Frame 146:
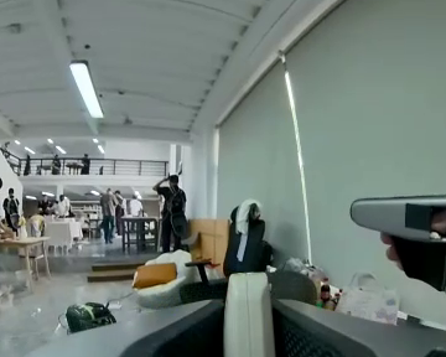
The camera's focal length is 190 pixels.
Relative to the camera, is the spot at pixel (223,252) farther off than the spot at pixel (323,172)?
Yep.
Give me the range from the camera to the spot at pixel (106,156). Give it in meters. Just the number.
4.83
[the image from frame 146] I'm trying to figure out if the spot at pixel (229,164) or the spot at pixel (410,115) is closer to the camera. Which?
spot at pixel (410,115)
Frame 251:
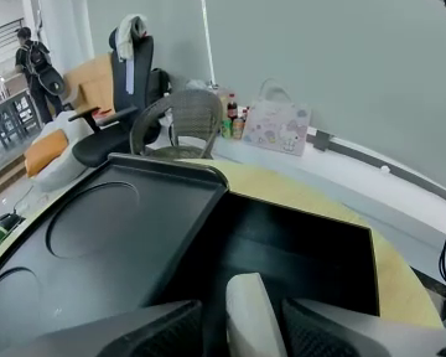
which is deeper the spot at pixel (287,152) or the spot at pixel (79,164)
spot at pixel (79,164)
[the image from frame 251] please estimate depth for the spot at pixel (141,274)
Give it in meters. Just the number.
0.10
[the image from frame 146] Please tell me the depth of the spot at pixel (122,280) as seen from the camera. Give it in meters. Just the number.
3.21
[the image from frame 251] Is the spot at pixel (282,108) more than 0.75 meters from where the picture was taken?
Yep.
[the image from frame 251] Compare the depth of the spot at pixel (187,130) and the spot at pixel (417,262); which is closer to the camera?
spot at pixel (417,262)
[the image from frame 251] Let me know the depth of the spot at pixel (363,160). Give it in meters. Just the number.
0.88
